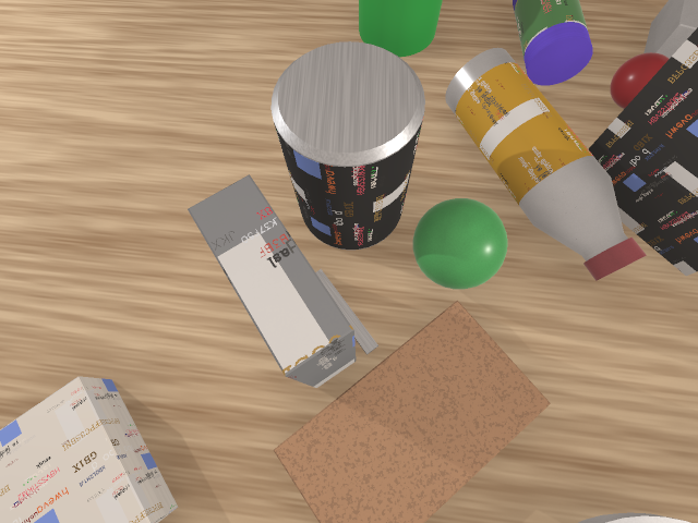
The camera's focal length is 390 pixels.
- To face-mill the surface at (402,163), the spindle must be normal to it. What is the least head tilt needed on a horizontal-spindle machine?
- roughly 1°
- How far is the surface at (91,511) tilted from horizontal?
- roughly 0°
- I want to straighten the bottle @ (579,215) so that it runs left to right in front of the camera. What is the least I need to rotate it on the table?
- roughly 65°
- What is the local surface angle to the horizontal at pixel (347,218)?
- roughly 90°
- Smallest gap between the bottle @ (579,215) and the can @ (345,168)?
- roughly 6 cm
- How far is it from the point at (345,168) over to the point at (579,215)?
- roughly 15 cm
